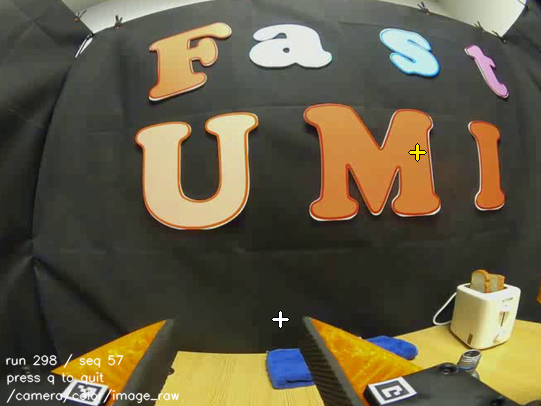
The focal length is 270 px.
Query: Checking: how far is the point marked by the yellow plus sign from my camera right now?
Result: 60.4cm
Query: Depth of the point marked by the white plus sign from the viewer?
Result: 61.7cm
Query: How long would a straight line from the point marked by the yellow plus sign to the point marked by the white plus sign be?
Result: 60.4cm
